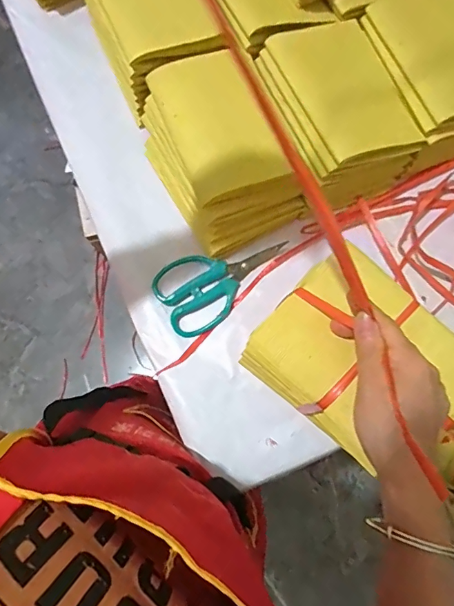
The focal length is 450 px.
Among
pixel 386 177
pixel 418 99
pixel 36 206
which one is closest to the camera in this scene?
pixel 418 99

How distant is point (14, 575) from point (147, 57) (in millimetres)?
456

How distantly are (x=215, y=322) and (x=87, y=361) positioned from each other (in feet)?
3.168

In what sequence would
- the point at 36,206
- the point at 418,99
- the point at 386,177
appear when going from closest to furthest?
the point at 418,99 → the point at 386,177 → the point at 36,206

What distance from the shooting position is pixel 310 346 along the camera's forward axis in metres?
0.355

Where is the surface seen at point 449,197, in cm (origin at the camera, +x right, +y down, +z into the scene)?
(25.5, -12.2, 52.1)

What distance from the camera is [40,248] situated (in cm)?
144.8

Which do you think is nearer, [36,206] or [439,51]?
[439,51]

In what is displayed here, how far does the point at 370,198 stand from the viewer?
1.711ft

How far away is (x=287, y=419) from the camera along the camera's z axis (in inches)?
18.92

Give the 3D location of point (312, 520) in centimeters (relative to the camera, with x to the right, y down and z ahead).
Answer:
(24.1, 61.3, 128.3)

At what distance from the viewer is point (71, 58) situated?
598 mm

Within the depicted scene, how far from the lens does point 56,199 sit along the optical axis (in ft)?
4.821

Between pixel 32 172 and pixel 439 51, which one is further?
pixel 32 172

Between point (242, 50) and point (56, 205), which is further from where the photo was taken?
point (56, 205)

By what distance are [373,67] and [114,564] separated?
1.615 ft

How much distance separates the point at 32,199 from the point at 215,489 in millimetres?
1319

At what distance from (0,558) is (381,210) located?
0.484 metres

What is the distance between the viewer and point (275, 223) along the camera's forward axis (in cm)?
50.5

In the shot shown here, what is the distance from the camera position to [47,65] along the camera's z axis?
595 mm

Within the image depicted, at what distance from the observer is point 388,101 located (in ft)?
1.510

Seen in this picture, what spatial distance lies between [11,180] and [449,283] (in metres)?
1.424

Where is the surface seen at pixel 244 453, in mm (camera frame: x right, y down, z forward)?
(18, 157, 474)
